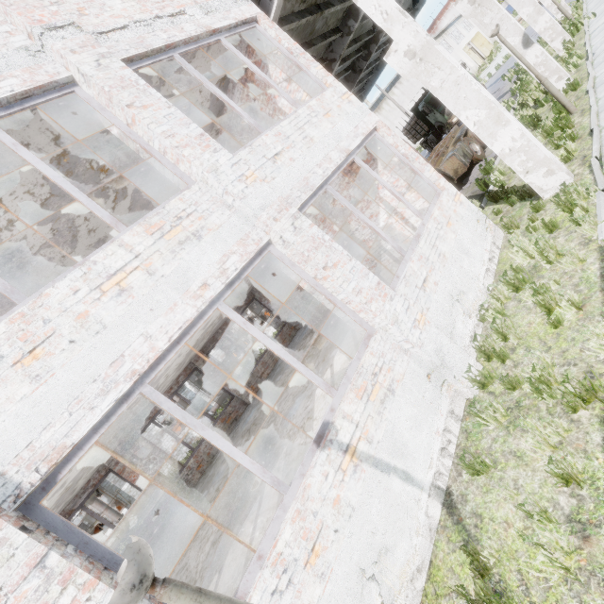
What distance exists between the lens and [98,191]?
6652 millimetres

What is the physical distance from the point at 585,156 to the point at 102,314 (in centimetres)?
986

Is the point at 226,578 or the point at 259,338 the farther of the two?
the point at 226,578

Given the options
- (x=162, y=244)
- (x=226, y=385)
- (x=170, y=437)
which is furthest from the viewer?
(x=170, y=437)

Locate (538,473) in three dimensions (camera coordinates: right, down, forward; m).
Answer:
(2.65, 1.92, 3.38)

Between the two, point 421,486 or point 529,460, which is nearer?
point 529,460

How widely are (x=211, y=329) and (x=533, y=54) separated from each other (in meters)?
14.7

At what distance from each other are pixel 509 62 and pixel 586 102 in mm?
24918

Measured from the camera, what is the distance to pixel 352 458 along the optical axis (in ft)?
12.5

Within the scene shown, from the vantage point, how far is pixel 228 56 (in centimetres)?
727

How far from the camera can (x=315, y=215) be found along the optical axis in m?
9.78

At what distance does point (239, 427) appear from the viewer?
11.9 metres

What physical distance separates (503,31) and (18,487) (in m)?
16.1

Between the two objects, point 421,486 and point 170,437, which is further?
point 170,437

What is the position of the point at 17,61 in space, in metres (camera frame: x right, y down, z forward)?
(-3.71, -3.13, 3.94)

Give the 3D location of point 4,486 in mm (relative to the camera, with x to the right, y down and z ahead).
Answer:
(-2467, 1529, 2502)

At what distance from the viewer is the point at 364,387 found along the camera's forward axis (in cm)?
425

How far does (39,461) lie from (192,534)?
23.2ft

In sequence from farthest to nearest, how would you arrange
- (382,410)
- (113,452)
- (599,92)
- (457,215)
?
(113,452)
(599,92)
(457,215)
(382,410)

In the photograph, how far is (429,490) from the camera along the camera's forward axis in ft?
13.4

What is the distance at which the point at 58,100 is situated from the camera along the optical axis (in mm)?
4168

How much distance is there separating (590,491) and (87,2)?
9221 millimetres

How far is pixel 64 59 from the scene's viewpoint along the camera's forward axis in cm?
408
